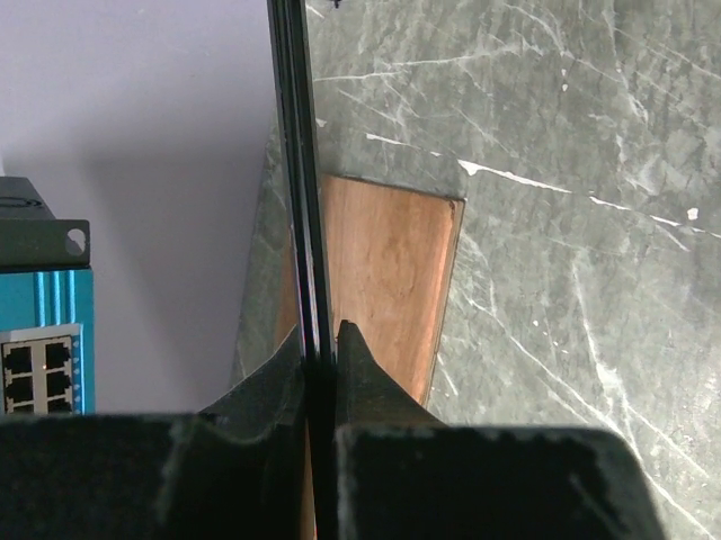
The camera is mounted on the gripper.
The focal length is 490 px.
The spot at (x=151, y=314) sits twenty-three inches from the camera.
Between the spot at (x=105, y=212) and the spot at (x=661, y=71), the one lying at greater depth is the spot at (x=105, y=212).
Seen from the camera, the spot at (x=417, y=69) lies at a depth of seventeen inches.
The vector from the spot at (x=394, y=42) to the spot at (x=178, y=268) has a length of fourteen inches.
Depth comparison of the spot at (x=394, y=42) and the spot at (x=178, y=268): the farther is the spot at (x=178, y=268).
From the lens, the spot at (x=546, y=234) is about fourteen inches away.
The segment joining the spot at (x=546, y=234) and the spot at (x=151, y=314) has a length of eighteen inches.
